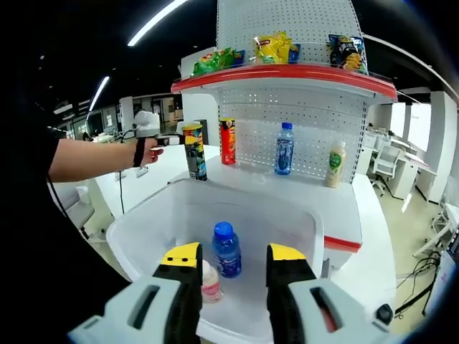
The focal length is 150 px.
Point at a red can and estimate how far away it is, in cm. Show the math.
Position in the image: (228, 141)
Endpoints: (227, 119), (229, 164)
Size in pixels = √((229 - 227)² + (164 - 119)²) = 45 px
Actual size ≈ 20.5 cm
Distance = focal length · actual size / size in pixels = 150 · 20.5 / 45 = 68.3 cm
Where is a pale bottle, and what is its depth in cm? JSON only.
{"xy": [333, 164], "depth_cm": 46.0}
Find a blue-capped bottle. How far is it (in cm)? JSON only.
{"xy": [226, 249], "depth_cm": 29.6}
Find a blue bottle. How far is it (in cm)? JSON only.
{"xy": [284, 148], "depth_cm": 54.3}
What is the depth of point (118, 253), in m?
0.187
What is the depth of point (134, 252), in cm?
28.0
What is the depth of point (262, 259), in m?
0.388
